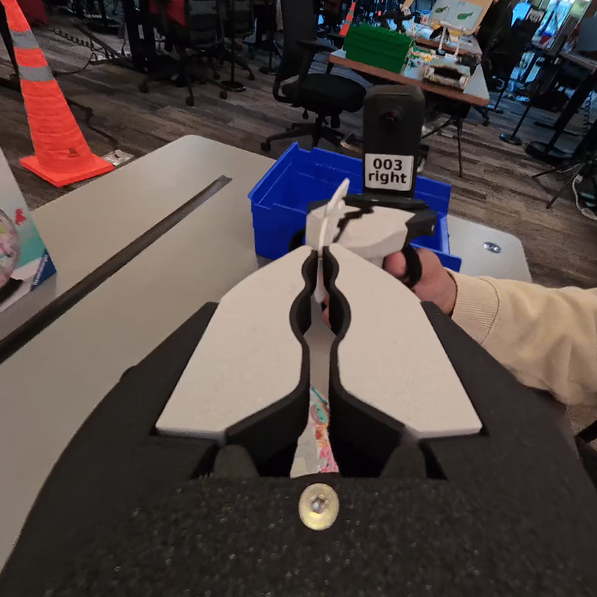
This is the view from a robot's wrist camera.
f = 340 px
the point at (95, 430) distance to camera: 6.8 cm
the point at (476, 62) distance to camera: 172.4 cm
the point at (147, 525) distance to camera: 5.1 cm
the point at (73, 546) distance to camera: 5.4 cm
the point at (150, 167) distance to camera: 63.2 cm
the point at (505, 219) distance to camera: 209.4 cm
